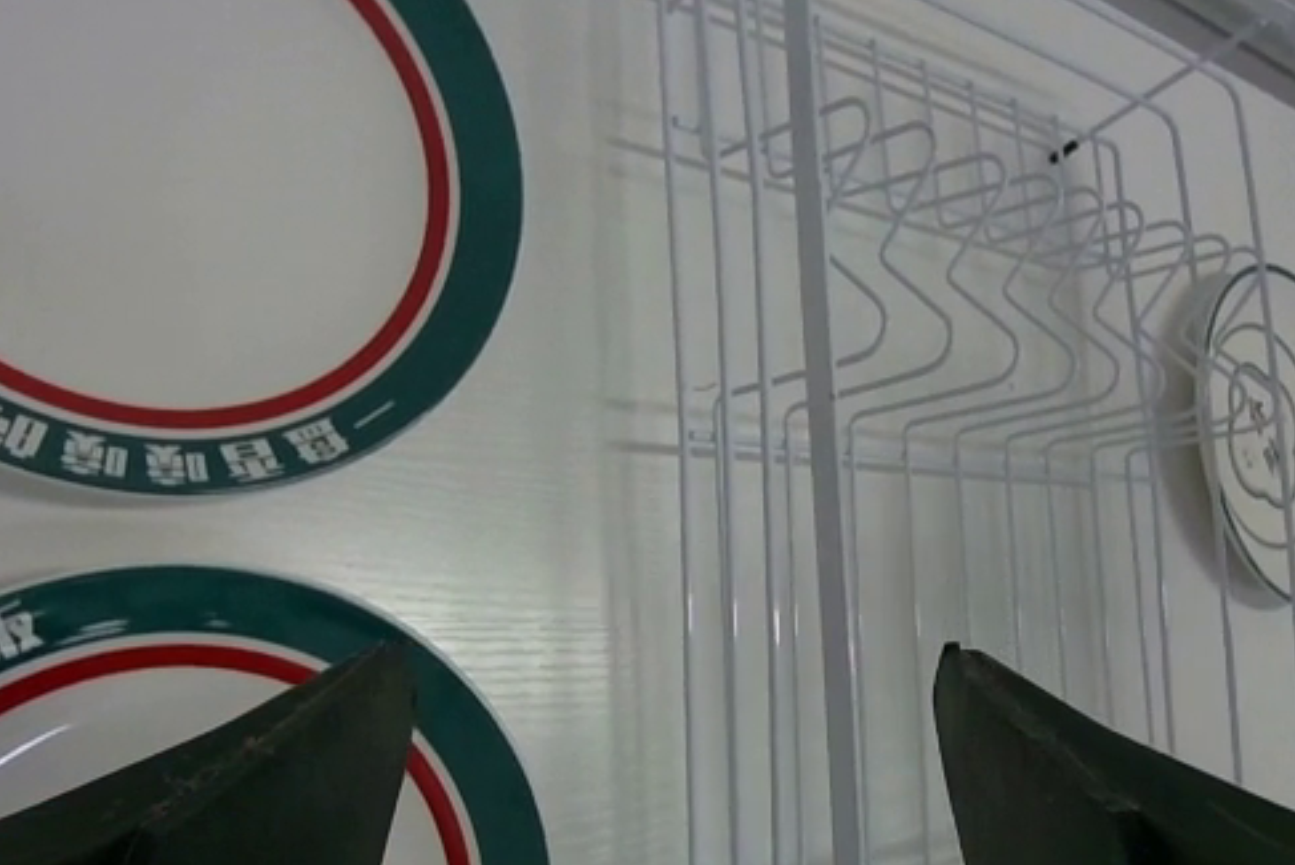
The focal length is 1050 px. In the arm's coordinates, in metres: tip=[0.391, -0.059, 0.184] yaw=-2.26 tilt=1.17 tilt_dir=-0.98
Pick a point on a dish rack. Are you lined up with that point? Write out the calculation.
Dish rack: at (955, 227)
Spot straight below the gripper: (334, 716)
Error right in the picture ≈ 0.250 m
Error up in the picture ≈ 0.217 m
Picture right, in the arm's axes = (cos(yaw), sin(yaw)) = (cos(-2.26), sin(-2.26)) = (-0.636, -0.772)
Picture up, in the arm's axes = (-sin(yaw), cos(yaw)) = (0.772, -0.636)
Move = error right · picture right + error up · picture up = 0.250 · (-0.636, -0.772) + 0.217 · (0.772, -0.636) = (0.009, -0.331) m
New position = tip + move = (0.391, -0.059) + (0.009, -0.331) = (0.400, -0.390) m
Distance to move = √(0.009² + (-0.331)²) = 0.331 m
Lined up (within 0.02 m)? 0.331 ≥ 0.02, so no
